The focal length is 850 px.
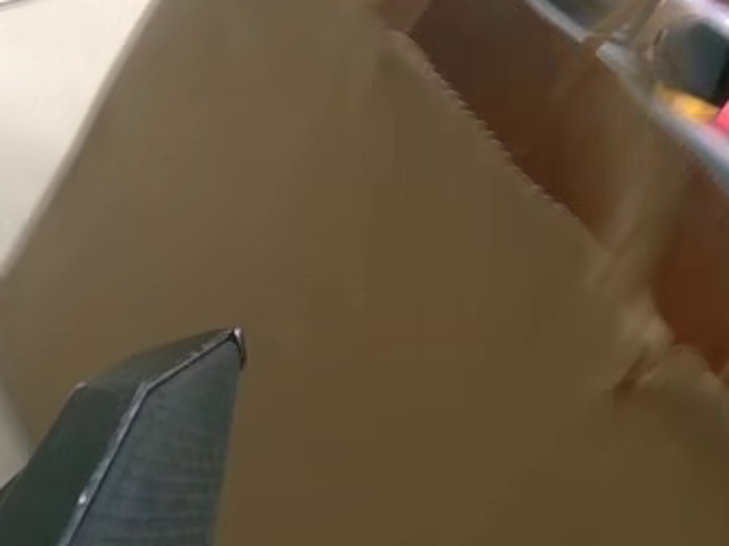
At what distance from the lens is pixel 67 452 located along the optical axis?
0.225 ft

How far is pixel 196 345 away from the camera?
3.57 inches

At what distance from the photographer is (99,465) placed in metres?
0.066

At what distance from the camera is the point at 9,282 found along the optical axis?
0.840ft

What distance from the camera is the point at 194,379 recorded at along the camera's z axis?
85 mm

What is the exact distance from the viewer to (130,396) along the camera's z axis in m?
0.074

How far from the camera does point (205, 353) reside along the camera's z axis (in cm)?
8.9

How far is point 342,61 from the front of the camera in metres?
0.164

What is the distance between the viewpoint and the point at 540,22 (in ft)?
0.722
